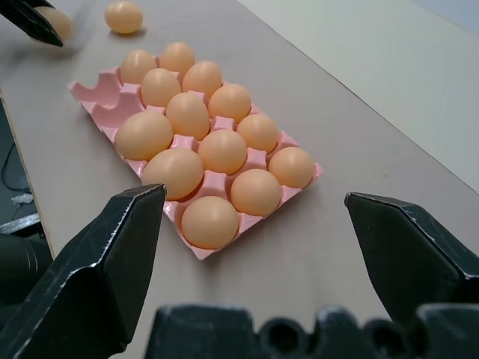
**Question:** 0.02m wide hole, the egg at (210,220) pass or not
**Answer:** No.

